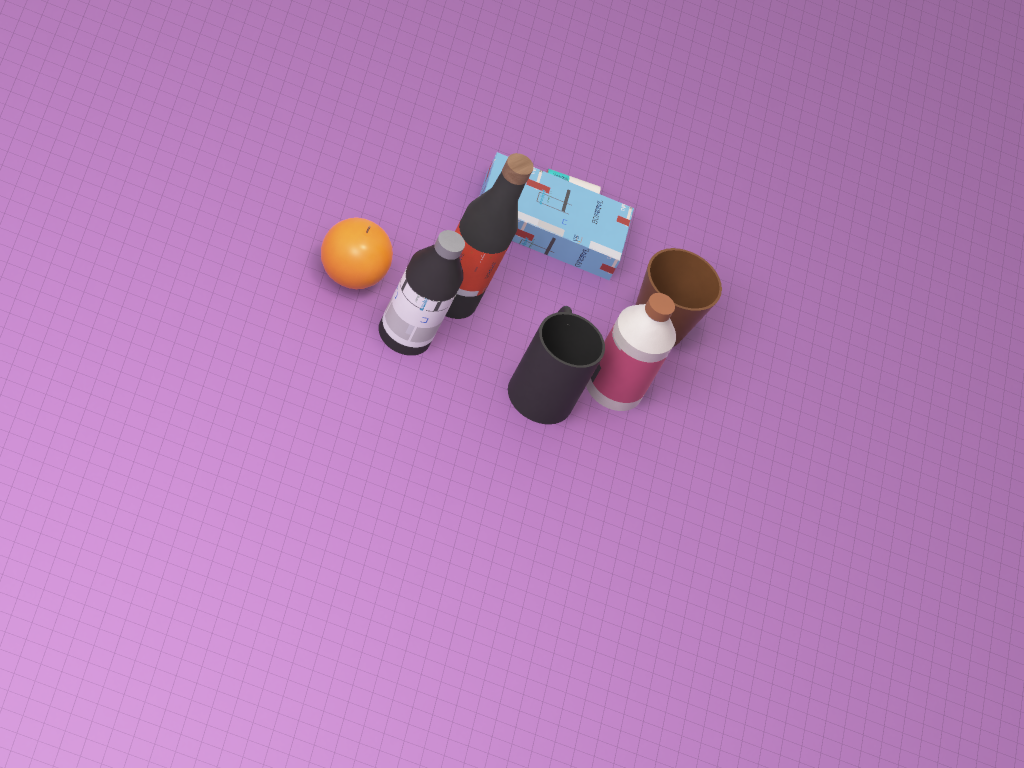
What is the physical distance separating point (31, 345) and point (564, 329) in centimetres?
58.4

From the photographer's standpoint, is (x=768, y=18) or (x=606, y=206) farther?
(x=768, y=18)

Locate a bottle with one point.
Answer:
(634, 353)

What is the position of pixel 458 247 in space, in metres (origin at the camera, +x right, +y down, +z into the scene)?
(-0.057, -0.145, 3.910)

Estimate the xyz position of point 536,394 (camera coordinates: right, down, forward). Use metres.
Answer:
(0.027, 0.011, 3.985)

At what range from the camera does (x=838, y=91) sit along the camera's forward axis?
177.87 inches

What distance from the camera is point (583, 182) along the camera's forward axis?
4243 mm

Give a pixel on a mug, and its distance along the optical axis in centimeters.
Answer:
(556, 367), 394.7 centimeters

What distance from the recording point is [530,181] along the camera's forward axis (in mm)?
4187

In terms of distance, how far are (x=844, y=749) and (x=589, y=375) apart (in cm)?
48.6

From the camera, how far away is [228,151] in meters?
4.108

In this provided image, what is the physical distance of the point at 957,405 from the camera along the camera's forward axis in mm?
4252

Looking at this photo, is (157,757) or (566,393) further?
(566,393)

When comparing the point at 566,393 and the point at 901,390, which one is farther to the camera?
the point at 901,390

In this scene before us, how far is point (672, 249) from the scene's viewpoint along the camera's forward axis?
4.125m

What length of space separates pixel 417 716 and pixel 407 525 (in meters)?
0.240

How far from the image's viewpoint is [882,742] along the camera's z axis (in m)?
3.902

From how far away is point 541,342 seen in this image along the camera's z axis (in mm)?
3948

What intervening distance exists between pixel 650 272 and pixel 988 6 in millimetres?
829
